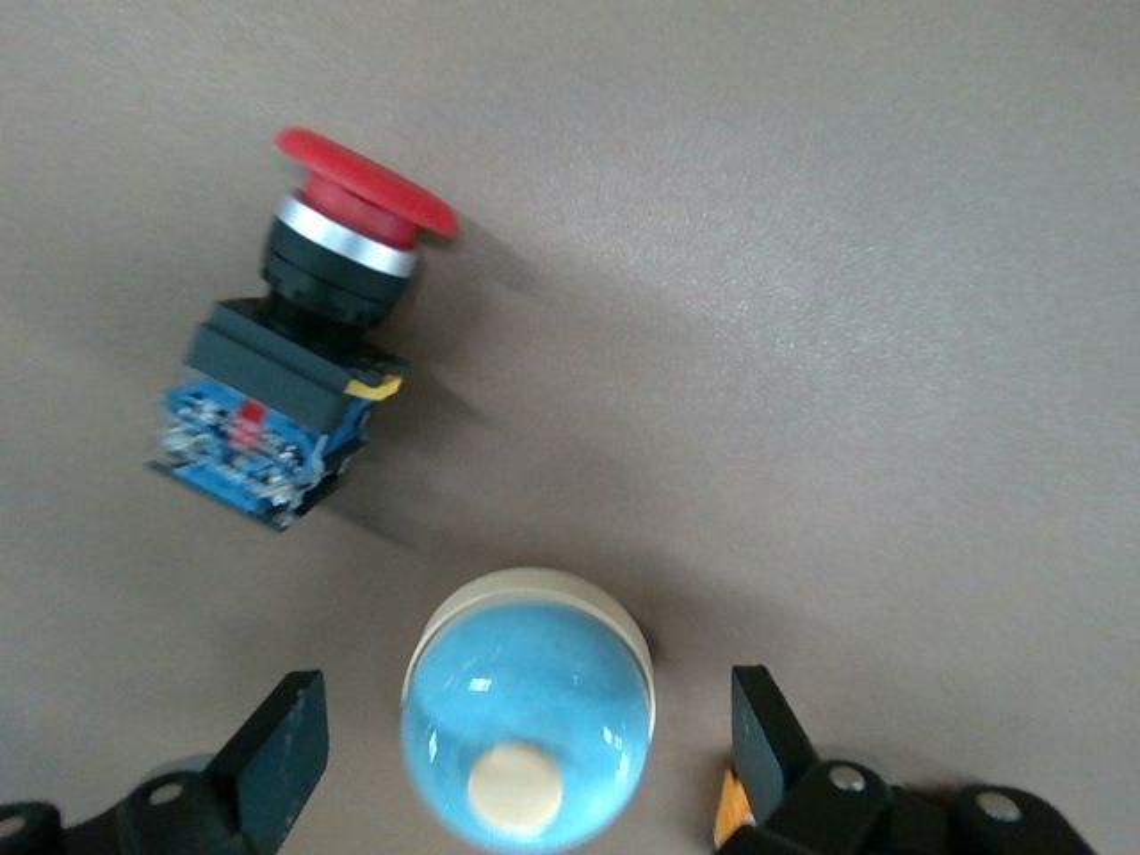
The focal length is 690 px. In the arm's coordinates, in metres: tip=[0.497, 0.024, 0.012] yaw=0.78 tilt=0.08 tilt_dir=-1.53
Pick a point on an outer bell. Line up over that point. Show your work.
Outer bell: pixel (529, 715)
Where the gripper would land: (528, 681)
Gap right in the picture ~ 0.003 m
Gap up in the picture ~ 0.003 m
Picture right, in the arm's axes = (cos(yaw), sin(yaw)) = (cos(0.78), sin(0.78)) = (0.711, 0.703)
Picture up, in the arm's axes = (-sin(yaw), cos(yaw)) = (-0.703, 0.711)
Move = gap right * picture right + gap up * picture up = 0.003 * (0.711, 0.703) + 0.003 * (-0.703, 0.711) = (0.000, 0.004) m
Target = tip + move = (0.497, 0.024) + (0.000, 0.004) = (0.497, 0.028) m
Length of the move = sqrt(0.000**2 + 0.004**2) = 0.004 m
Lined up already (within 0.02 m)? 0.004 < 0.02, so yes
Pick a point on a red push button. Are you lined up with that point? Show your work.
Red push button: pixel (314, 357)
Where the gripper would land: (528, 681)
Gap right in the picture ~ -0.039 m
Gap up in the picture ~ 0.078 m
Picture right, in the arm's axes = (cos(yaw), sin(yaw)) = (cos(0.78), sin(0.78)) = (0.711, 0.703)
Picture up, in the arm's axes = (-sin(yaw), cos(yaw)) = (-0.703, 0.711)
Move = gap right * picture right + gap up * picture up = -0.039 * (0.711, 0.703) + 0.078 * (-0.703, 0.711) = (-0.083, 0.028) m
Target = tip + move = (0.497, 0.024) + (-0.083, 0.028) = (0.414, 0.052) m
Length of the move = sqrt((-0.083)**2 + 0.028**2) = 0.088 m
Lined up (within 0.02 m)? 0.088 >= 0.02, so no
